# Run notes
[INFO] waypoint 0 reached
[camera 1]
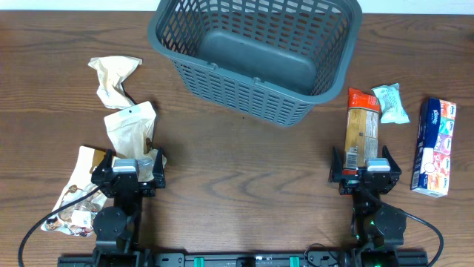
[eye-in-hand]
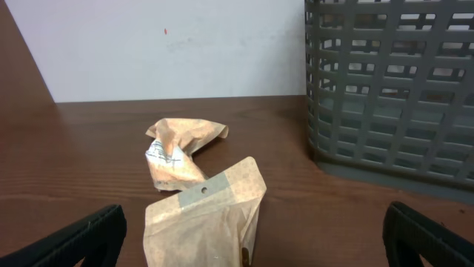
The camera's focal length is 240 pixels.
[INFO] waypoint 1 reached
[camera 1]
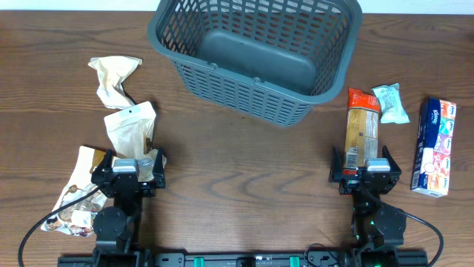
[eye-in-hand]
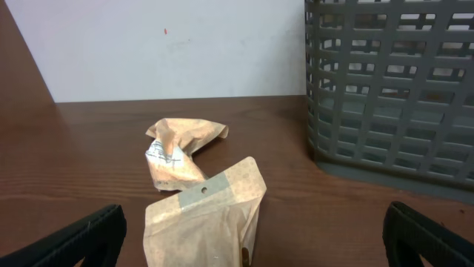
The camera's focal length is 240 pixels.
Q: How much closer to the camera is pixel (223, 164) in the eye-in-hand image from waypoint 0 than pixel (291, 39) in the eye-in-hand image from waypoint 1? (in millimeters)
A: 159mm
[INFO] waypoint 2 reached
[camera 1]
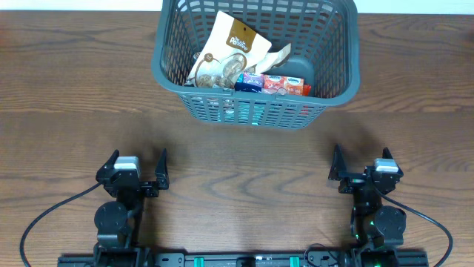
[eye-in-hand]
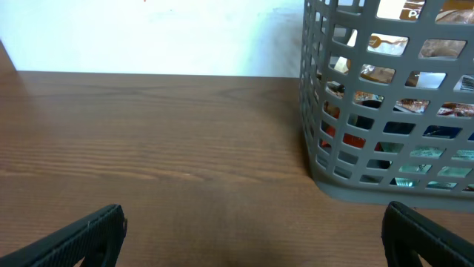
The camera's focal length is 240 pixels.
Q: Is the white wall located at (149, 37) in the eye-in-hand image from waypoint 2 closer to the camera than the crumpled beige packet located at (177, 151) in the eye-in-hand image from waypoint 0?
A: nope
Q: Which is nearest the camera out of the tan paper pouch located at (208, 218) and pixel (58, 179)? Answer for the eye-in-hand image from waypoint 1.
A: the tan paper pouch located at (208, 218)
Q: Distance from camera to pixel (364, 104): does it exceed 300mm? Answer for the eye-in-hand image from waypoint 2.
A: nope
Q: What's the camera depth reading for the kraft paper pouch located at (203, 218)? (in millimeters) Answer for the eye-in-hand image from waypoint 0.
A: ~258mm
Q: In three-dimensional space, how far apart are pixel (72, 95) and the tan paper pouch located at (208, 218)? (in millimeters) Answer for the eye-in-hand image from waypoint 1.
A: ~608mm
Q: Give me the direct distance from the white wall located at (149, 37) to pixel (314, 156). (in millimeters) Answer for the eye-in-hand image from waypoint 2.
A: ~470mm
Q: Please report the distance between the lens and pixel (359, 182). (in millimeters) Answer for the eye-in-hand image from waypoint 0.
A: ~338mm
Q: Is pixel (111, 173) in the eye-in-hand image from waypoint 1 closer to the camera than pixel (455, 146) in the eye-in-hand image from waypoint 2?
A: nope
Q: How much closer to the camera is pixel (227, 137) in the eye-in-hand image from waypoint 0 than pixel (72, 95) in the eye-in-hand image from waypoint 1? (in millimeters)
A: 189mm
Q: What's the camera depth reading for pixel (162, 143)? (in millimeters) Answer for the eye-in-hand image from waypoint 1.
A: ~338mm
